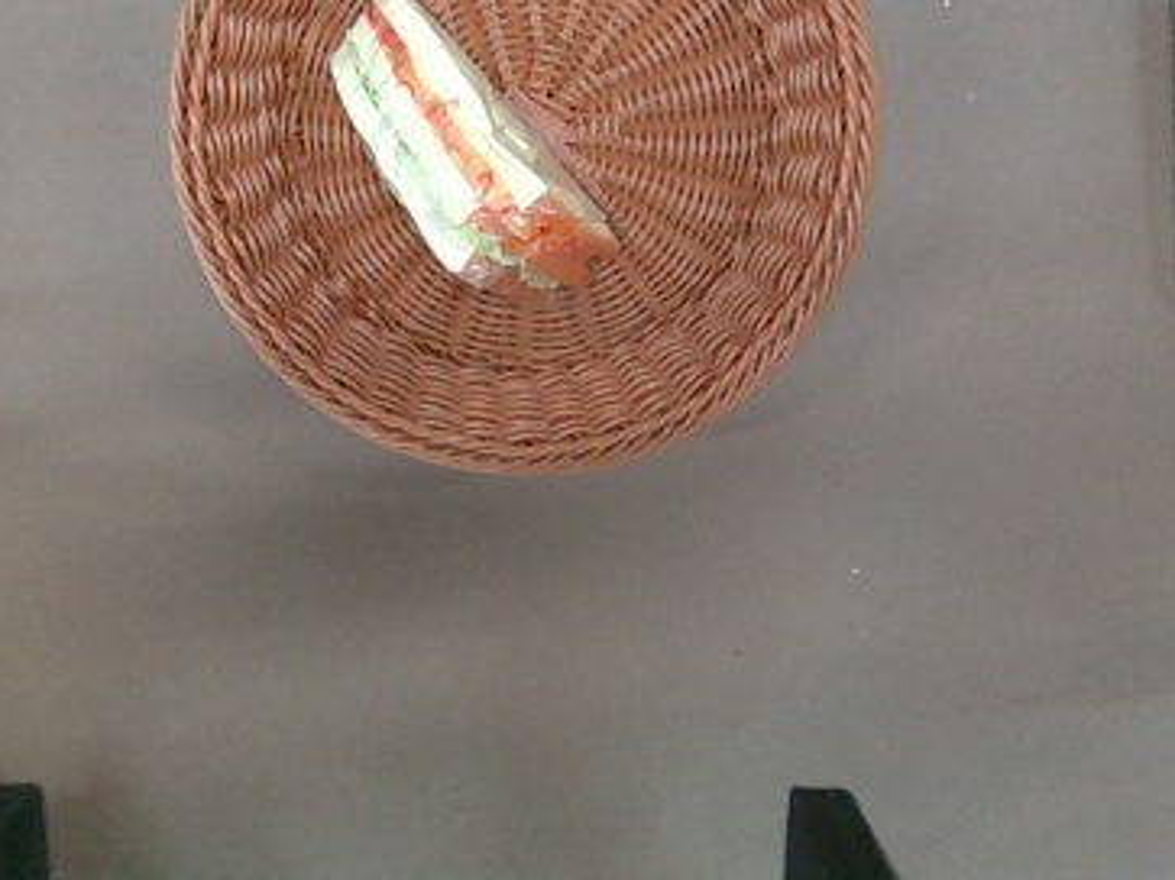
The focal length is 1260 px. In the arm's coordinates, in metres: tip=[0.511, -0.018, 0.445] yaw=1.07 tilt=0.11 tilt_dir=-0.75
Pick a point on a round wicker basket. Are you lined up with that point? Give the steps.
Round wicker basket: at (704, 296)
Going straight down, the gripper lands at: (512, 265)
Offset right in the image: about 0.089 m
Offset up in the image: about -0.012 m
Image right, in the arm's axes = (cos(yaw), sin(yaw)) = (cos(1.07), sin(1.07)) = (0.480, 0.877)
Image up, in the arm's axes = (-sin(yaw), cos(yaw)) = (-0.877, 0.480)
Move = offset right * image right + offset up * image up = 0.089 * (0.480, 0.877) + (-0.012) * (-0.877, 0.480) = (0.053, 0.072) m
Target = tip + move = (0.511, -0.018) + (0.053, 0.072) = (0.564, 0.054) m
Length of the move = sqrt(0.053^2 + 0.072^2) = 0.089 m
Lined up (within 0.02 m)? 0.089 >= 0.02, so no
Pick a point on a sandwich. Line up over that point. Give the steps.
Sandwich: at (464, 156)
Going straight down, the gripper lands at: (512, 265)
Offset right in the image: about -0.015 m
Offset up in the image: about 0.058 m
Image right, in the arm's axes = (cos(yaw), sin(yaw)) = (cos(1.07), sin(1.07)) = (0.480, 0.877)
Image up, in the arm's axes = (-sin(yaw), cos(yaw)) = (-0.877, 0.480)
Move = offset right * image right + offset up * image up = -0.015 * (0.480, 0.877) + 0.058 * (-0.877, 0.480) = (-0.058, 0.015) m
Target = tip + move = (0.511, -0.018) + (-0.058, 0.015) = (0.453, -0.003) m
Length of the move = sqrt((-0.058)^2 + 0.015^2) = 0.060 m
Already lined up (within 0.02 m)? 0.060 >= 0.02, so no
